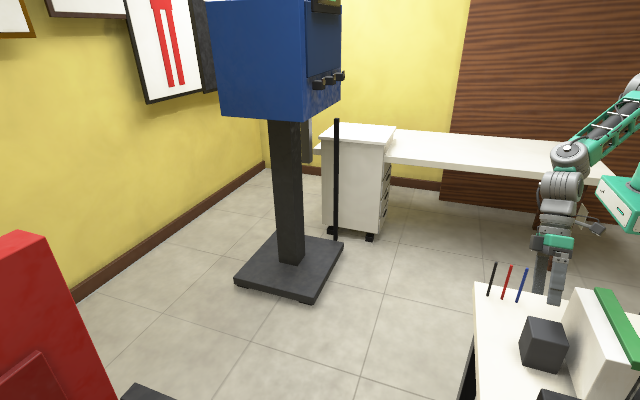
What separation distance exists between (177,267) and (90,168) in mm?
845

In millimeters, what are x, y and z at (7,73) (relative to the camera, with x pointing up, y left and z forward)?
(609, 1503, 1628)

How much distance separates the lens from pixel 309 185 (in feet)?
11.91

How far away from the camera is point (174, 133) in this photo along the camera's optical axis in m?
2.69

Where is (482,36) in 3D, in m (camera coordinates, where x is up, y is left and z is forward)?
(1.255, -1.247, 2.597)

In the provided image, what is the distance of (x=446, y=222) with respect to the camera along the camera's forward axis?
2.90 m

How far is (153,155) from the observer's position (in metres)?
2.52

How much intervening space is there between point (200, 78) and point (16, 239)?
238.2 centimetres

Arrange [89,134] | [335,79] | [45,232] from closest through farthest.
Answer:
[335,79] → [45,232] → [89,134]

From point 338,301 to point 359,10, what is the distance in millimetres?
2513

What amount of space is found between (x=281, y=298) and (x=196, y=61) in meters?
1.92

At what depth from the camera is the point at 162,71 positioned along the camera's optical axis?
234.8 centimetres

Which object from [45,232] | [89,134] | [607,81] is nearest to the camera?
[45,232]

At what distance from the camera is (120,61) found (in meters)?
2.17

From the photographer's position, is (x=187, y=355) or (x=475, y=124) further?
(x=475, y=124)

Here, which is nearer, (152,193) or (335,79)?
(335,79)

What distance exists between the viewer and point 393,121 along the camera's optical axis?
3336mm

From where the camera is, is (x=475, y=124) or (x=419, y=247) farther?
(x=475, y=124)

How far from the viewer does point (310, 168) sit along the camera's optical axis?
151.97 inches

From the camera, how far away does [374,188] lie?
7.925 feet

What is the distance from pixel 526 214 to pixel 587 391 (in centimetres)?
265.2

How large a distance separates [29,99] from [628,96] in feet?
8.00

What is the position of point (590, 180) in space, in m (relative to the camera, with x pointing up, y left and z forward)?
(0.112, -1.550, 1.939)
